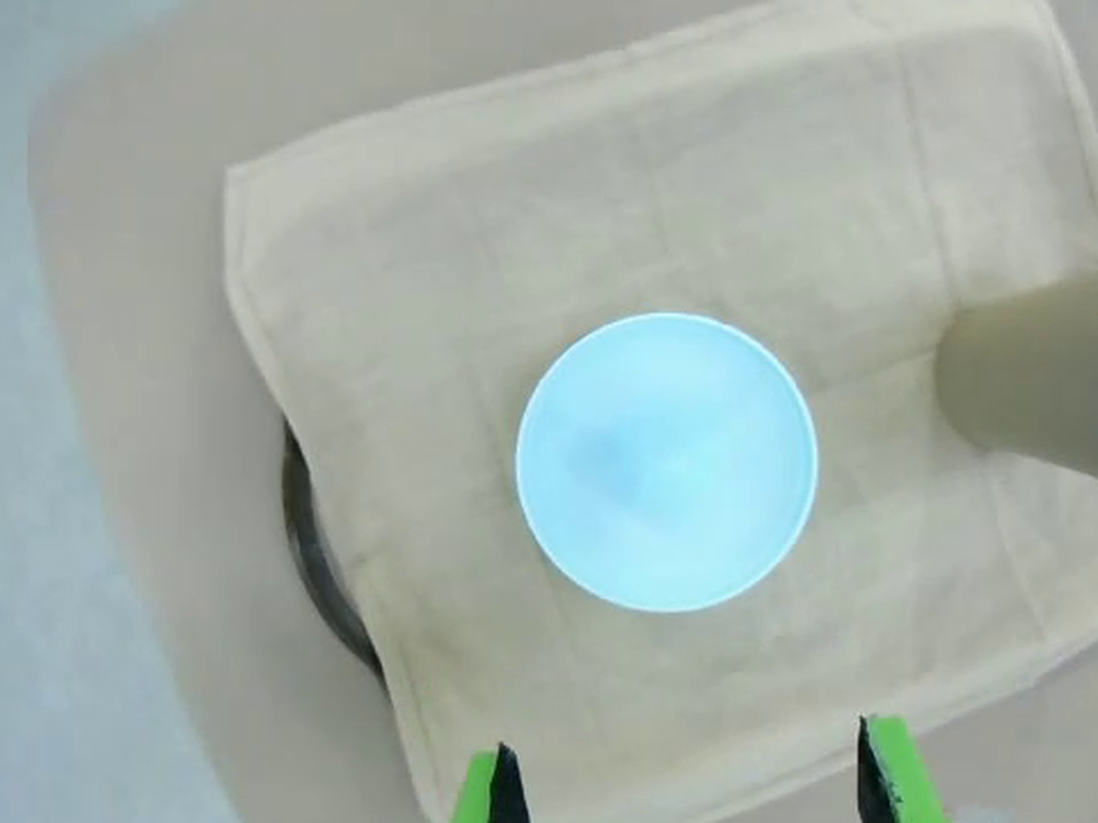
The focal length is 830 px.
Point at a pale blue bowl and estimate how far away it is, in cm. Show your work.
Location: (666, 442)
Endpoints: (666, 314), (666, 611)
Size in the image = 611 - 314 = 297 px
True size ≈ 11.6 cm
Depth = focal length · true size / size in the image = 830 · 11.6 / 297 = 32.4 cm
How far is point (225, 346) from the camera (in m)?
0.333
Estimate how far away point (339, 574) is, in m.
0.350
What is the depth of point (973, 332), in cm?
32.7
